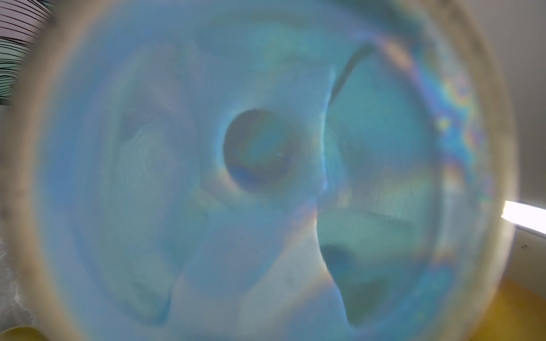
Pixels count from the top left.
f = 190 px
What's the length of the vector from the point at (248, 312) to the point at (269, 311)?
a. 0.05 meters
b. 0.09 meters
c. 0.03 meters
=> a.
What's the range from the camera to the point at (269, 311)?
a. 0.11 meters
b. 0.07 meters
=> b.
How far is the point at (248, 312) from where the picture was taken?
a. 0.03 meters
b. 0.01 meters
c. 0.11 meters
d. 0.05 meters
=> c.
